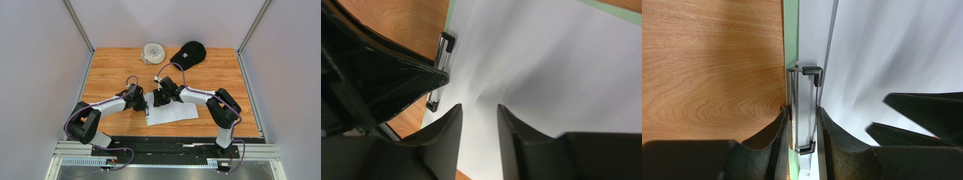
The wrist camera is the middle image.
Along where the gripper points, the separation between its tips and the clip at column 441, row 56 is 6.2 cm.
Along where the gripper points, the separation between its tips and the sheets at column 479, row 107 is 2.1 cm.
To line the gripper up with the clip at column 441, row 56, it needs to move 4.2 cm left.
